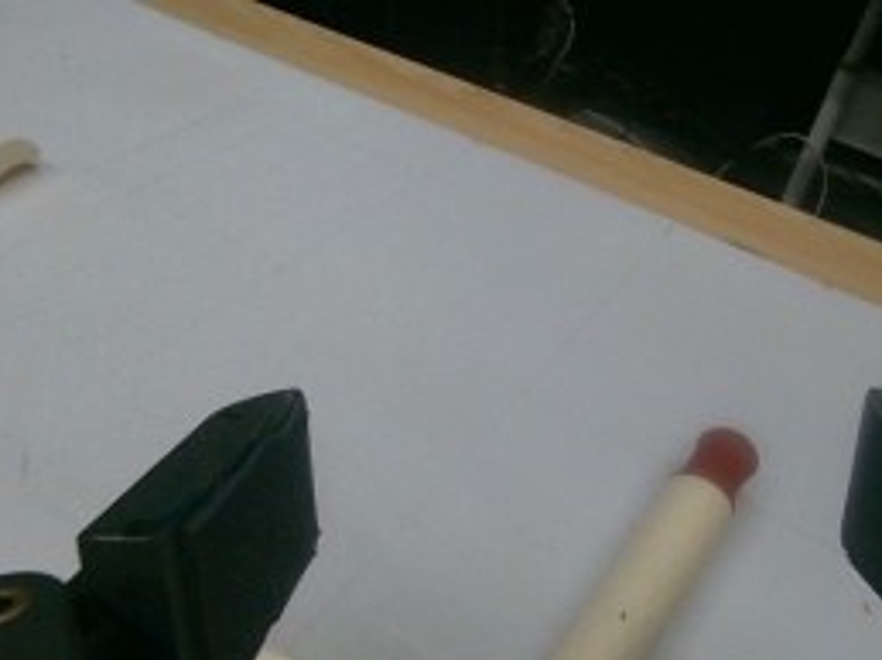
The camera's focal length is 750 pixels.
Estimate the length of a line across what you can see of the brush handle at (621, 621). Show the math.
Actual size ≈ 1.9 cm
Edge pixels: (592, 602), (652, 642)
Size in pixels = √((652 − 592)² + (642 − 602)²) = 72 px
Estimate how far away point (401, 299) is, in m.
0.308
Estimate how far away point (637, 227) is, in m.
0.367
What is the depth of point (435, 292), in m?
0.314
